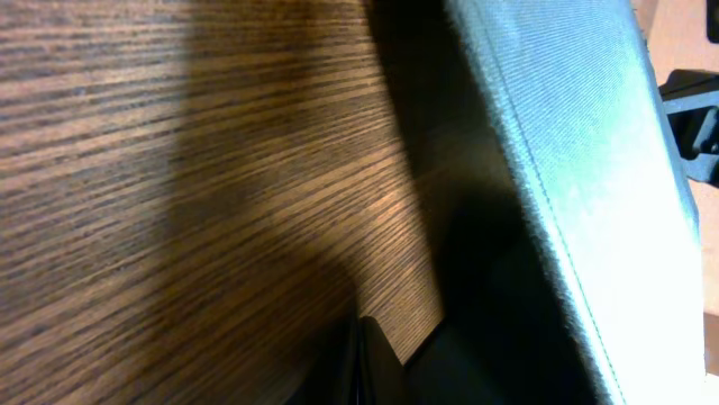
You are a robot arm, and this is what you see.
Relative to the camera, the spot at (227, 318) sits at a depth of 0.067 meters.
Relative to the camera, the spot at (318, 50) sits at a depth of 0.070 meters.
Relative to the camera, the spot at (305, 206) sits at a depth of 0.077 meters.
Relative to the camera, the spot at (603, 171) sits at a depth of 0.085 meters.
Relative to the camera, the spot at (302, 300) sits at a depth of 0.082 meters.
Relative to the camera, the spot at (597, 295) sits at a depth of 0.067 meters.
